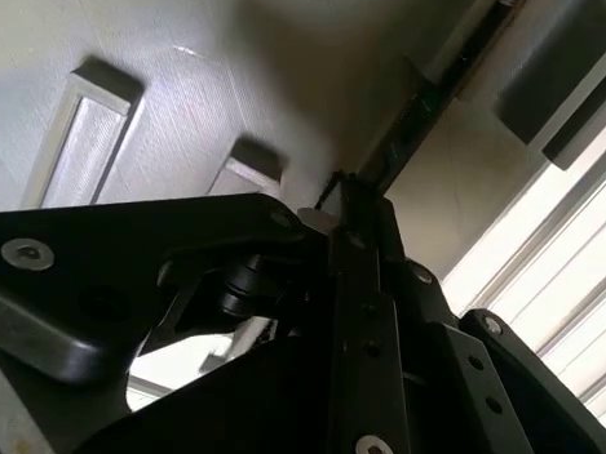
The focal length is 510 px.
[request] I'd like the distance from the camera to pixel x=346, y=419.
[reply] 65mm
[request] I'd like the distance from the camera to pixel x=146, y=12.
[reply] 141mm
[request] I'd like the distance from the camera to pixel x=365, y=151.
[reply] 160mm
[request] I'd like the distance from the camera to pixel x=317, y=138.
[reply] 158mm
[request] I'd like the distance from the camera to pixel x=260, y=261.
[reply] 106mm
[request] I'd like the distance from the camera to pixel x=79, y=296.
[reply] 71mm
